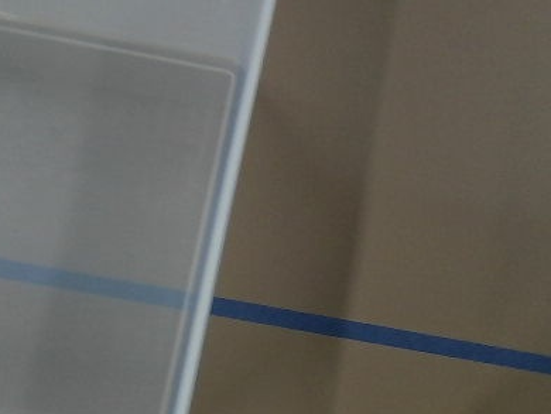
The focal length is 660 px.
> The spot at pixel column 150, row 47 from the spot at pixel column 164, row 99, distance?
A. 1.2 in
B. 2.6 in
A
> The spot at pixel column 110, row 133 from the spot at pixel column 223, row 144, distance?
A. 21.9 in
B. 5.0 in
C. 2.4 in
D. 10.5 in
C
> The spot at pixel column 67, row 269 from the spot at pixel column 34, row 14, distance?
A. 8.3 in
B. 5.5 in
B
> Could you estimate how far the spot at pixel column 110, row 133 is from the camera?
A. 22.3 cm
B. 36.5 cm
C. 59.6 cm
B
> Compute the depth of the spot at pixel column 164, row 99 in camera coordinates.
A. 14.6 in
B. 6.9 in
A
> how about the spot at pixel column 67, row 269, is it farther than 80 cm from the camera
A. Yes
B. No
B
